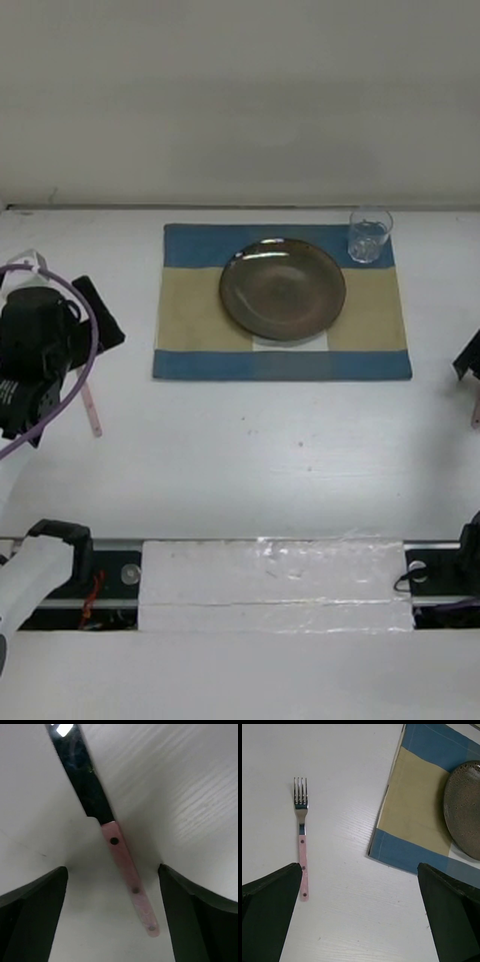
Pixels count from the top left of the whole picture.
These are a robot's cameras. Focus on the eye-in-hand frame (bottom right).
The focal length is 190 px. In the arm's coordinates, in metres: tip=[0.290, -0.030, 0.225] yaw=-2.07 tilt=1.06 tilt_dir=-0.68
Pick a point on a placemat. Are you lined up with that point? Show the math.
Placemat: at (415, 818)
Going straight down, the gripper lands at: (328, 870)
Offset right in the picture ≈ 0.180 m
Offset up in the picture ≈ 0.111 m
Picture right, in the arm's axes = (cos(yaw), sin(yaw)) = (cos(-2.07), sin(-2.07)) = (-0.479, -0.878)
Picture up, in the arm's axes = (-sin(yaw), cos(yaw)) = (0.878, -0.479)
Move = offset right × picture right + offset up × picture up = 0.180 × (-0.479, -0.878) + 0.111 × (0.878, -0.479) = (0.011, -0.211) m
New position = tip + move = (0.290, -0.030) + (0.011, -0.211) = (0.301, -0.241) m
Distance to move = √(0.011² + (-0.211)²) = 0.211 m
Lined up (within 0.02 m)? 0.211 ≥ 0.02, so no
